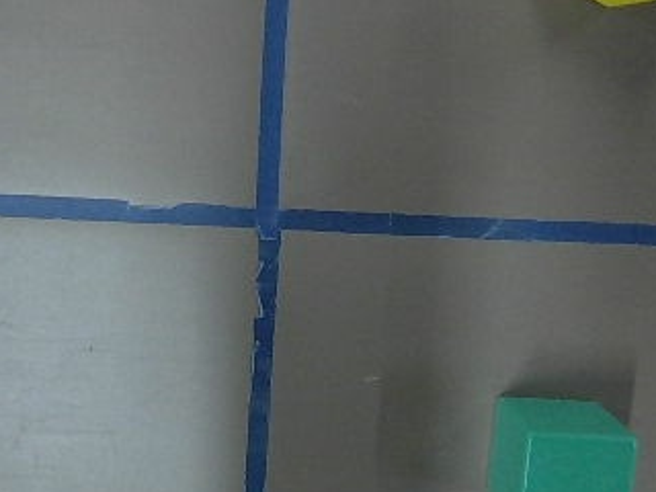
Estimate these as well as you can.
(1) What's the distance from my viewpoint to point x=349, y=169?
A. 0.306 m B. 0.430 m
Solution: B
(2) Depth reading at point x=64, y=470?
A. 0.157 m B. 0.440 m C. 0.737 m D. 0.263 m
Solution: B
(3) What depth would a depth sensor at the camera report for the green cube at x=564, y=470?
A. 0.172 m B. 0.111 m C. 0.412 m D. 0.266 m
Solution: C
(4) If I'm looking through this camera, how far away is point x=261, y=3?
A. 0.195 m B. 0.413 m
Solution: B
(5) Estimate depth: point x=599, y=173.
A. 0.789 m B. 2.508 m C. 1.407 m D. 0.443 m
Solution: D
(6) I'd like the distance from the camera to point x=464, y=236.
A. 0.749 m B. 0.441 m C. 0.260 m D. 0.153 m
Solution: B
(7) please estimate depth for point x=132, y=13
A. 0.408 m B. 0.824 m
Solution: A
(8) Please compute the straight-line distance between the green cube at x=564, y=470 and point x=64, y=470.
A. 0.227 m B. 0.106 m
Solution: A
